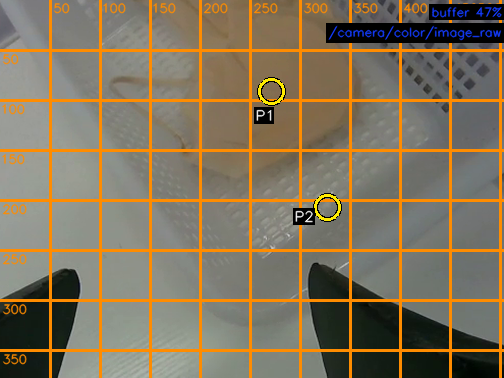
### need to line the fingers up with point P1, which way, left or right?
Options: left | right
right

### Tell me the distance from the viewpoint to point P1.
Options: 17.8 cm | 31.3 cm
31.3 cm

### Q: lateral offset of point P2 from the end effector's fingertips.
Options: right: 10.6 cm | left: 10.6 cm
right: 10.6 cm

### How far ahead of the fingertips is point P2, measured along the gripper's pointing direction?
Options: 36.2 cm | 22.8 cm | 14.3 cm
14.3 cm

